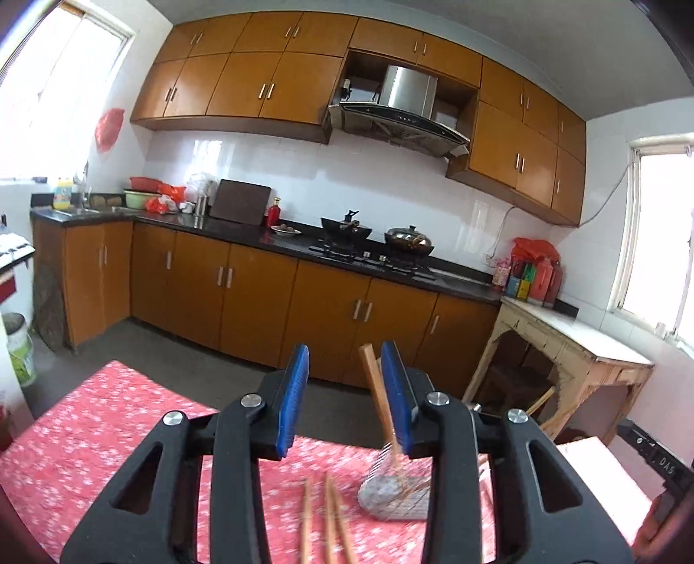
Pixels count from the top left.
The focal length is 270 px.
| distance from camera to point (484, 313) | 1.4 meters |
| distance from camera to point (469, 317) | 1.4 meters |
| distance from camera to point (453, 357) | 1.5 meters |
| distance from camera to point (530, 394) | 1.0 meters |
